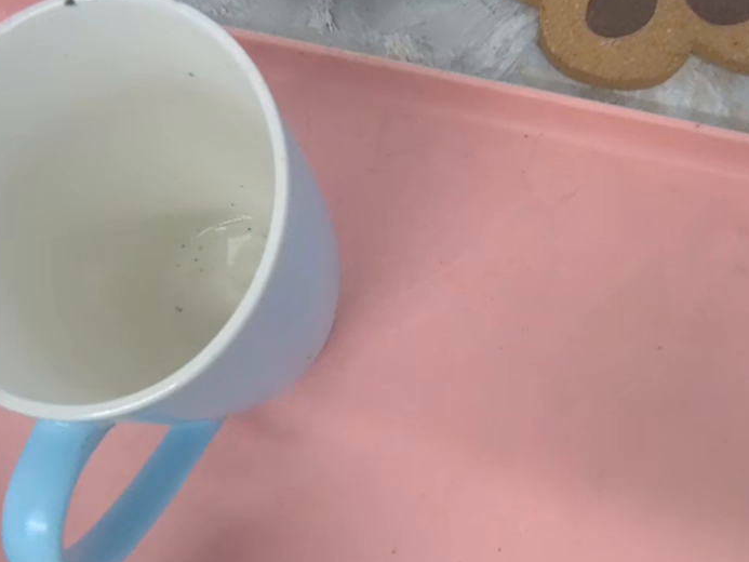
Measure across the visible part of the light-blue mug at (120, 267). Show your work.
Real span ≈ 11.6 cm
Opposite edges: (19, 12), (198, 461)
Span in the image = √((198 − 19)² + (461 − 12)²) = 483 px
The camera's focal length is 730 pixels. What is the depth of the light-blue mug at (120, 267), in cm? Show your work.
Distance from the camera = focal length × real span ÷ span in the image = 730 × 11.6 ÷ 483 = 17.5 cm
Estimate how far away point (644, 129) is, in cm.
23.7
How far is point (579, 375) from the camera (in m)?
0.235
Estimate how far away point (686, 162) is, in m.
0.240
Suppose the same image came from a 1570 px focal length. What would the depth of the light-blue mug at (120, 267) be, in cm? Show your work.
Distance from the camera = focal length × real span ÷ span in the image = 1570 × 11.6 ÷ 483 = 37.7 cm
